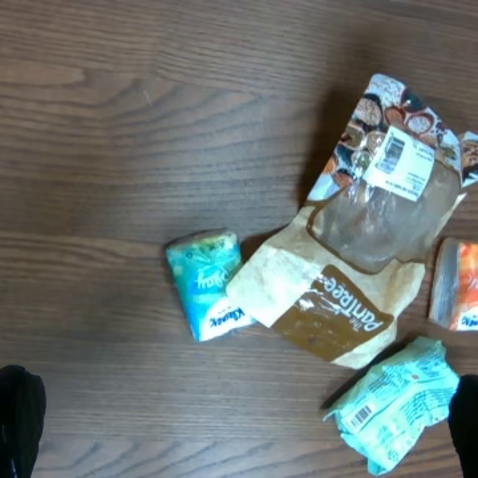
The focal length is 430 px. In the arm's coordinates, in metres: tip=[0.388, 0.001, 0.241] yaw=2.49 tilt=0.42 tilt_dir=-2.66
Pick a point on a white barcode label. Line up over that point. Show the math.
White barcode label: pixel (398, 170)
Where the gripper would land: (184, 264)
Gap right in the image ≈ 0.144 m
Gap up in the image ≈ 0.068 m
Image right, in the arm's axes = (cos(yaw), sin(yaw)) = (cos(2.49), sin(2.49)) = (-0.795, 0.606)
Image up, in the arm's axes = (-sin(yaw), cos(yaw)) = (-0.606, -0.795)
Move = gap right × image right + gap up × image up = 0.144 × (-0.795, 0.606) + 0.068 × (-0.606, -0.795) = (-0.156, 0.033) m
Target = tip + move = (0.388, 0.001) + (-0.156, 0.033) = (0.232, 0.034) m
Distance to move = √((-0.156)² + 0.033²) = 0.159 m
Lined up already (within 0.02 m)? 0.159 ≥ 0.02, so no
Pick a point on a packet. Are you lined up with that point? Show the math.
Packet: pixel (396, 402)
Where the gripper would land: (184, 264)
Gap right in the image ≈ 0.177 m
Gap up in the image ≈ -0.119 m
Image right, in the arm's axes = (cos(yaw), sin(yaw)) = (cos(2.49), sin(2.49)) = (-0.795, 0.606)
Image up, in the arm's axes = (-sin(yaw), cos(yaw)) = (-0.606, -0.795)
Move = gap right × image right + gap up × image up = 0.177 × (-0.795, 0.606) + (-0.119) × (-0.606, -0.795) = (-0.069, 0.202) m
Target = tip + move = (0.388, 0.001) + (-0.069, 0.202) = (0.319, 0.203) m
Distance to move = √((-0.069)² + 0.202²) = 0.213 m
Lined up (within 0.02 m)? 0.213 ≥ 0.02, so no
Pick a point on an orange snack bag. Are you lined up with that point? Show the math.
Orange snack bag: pixel (470, 276)
Where the gripper would land: (184, 264)
Gap right in the image ≈ 0.232 m
Gap up in the image ≈ -0.013 m
Image right, in the arm's axes = (cos(yaw), sin(yaw)) = (cos(2.49), sin(2.49)) = (-0.795, 0.606)
Image up, in the arm's axes = (-sin(yaw), cos(yaw)) = (-0.606, -0.795)
Move = gap right × image right + gap up × image up = 0.232 × (-0.795, 0.606) + (-0.013) × (-0.606, -0.795) = (-0.177, 0.151) m
Target = tip + move = (0.388, 0.001) + (-0.177, 0.151) = (0.211, 0.152) m
Distance to move = √((-0.177)² + 0.151²) = 0.233 m
Lined up (within 0.02 m)? 0.233 ≥ 0.02, so no
